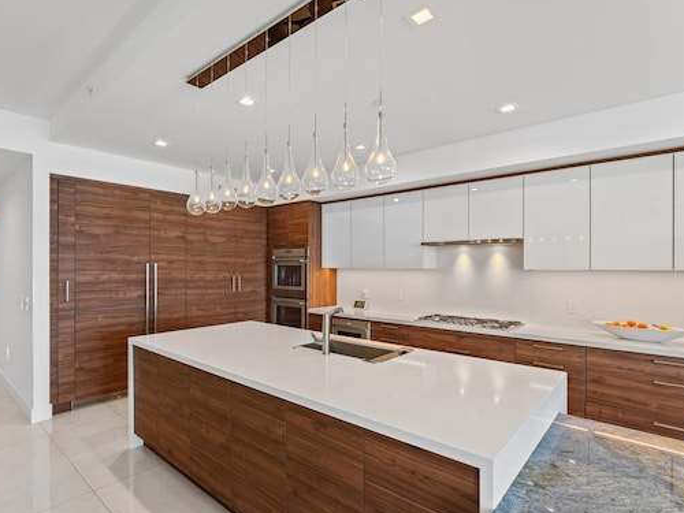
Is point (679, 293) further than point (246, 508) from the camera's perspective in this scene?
Yes

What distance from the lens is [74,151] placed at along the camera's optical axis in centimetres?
351

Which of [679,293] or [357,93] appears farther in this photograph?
[679,293]

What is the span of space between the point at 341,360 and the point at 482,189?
2.42 m

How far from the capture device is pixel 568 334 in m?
3.24

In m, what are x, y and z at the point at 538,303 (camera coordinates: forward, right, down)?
(3.74, 1.82, 0.44)

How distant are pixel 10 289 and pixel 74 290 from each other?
44.0 inches

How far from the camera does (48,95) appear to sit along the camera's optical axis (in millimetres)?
2781

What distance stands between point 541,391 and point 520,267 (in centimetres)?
235

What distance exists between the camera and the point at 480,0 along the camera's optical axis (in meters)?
1.75

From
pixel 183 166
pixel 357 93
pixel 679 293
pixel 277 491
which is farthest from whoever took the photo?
pixel 183 166

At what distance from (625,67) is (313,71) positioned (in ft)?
5.99

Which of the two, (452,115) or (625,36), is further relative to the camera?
(452,115)

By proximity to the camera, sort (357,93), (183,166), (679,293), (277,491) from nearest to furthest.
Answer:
(277,491) → (357,93) → (679,293) → (183,166)

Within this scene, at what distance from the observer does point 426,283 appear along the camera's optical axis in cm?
446

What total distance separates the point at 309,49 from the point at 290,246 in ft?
10.3

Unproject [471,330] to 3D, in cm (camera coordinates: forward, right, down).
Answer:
(349, 113, 66)

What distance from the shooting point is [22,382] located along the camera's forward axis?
3478 mm

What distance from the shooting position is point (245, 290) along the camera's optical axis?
5056 mm

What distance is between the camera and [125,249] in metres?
3.83

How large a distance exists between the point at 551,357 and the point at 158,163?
430cm

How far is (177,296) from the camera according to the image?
4.26 m

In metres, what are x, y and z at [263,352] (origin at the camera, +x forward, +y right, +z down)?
(2.38, -0.51, 0.61)
